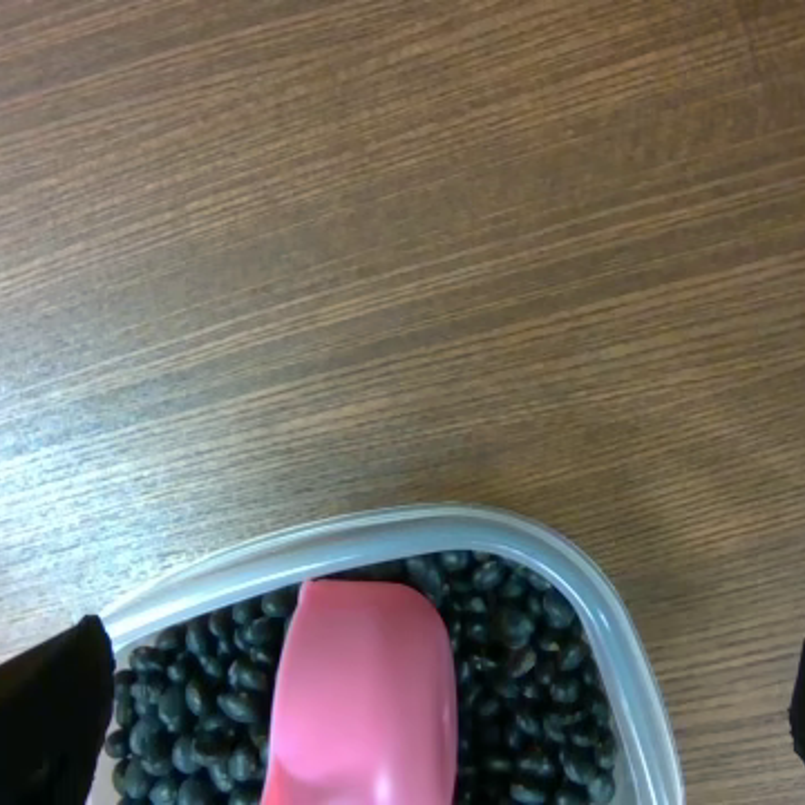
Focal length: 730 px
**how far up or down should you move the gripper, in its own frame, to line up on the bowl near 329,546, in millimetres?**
34 millimetres down

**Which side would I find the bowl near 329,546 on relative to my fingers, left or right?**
left

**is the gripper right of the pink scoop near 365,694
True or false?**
true

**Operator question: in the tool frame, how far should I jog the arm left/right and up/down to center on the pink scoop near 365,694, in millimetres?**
23 millimetres left; 60 millimetres down

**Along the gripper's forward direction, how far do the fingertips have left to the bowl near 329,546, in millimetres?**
approx. 73 millimetres

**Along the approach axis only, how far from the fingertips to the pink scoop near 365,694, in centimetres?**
approx. 5.2 centimetres

